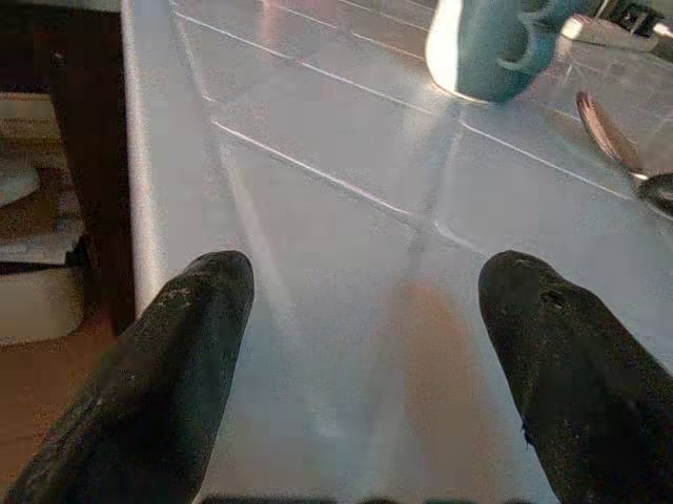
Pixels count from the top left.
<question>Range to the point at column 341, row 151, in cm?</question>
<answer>20.1</answer>
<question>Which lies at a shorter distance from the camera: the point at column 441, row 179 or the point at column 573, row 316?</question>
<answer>point at column 573, row 316</answer>
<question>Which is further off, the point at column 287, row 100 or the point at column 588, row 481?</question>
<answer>point at column 287, row 100</answer>
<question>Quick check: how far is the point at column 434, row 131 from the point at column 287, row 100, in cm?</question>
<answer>8.4</answer>
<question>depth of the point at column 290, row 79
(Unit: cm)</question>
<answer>24.9</answer>
